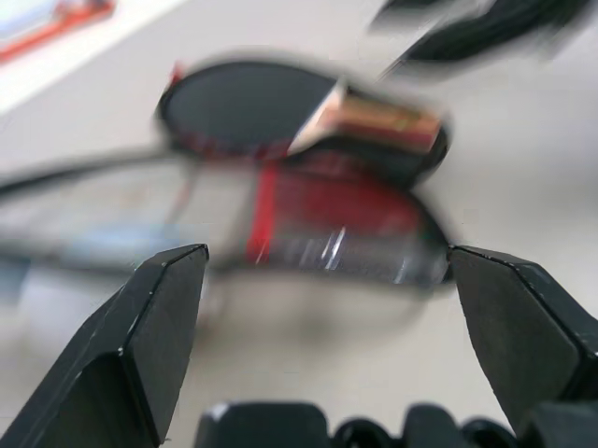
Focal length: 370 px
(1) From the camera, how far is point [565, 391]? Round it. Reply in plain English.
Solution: From the lens, point [565, 391] is about 6 cm away.
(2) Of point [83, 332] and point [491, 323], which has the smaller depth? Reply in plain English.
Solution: In the comparison between point [83, 332] and point [491, 323], the closer to the camera is point [83, 332].
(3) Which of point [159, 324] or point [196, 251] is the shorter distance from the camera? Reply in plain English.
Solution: For point [159, 324] versus point [196, 251], closer to the camera is point [159, 324].
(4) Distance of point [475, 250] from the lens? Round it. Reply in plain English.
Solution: The range from the camera to point [475, 250] is 9 cm.
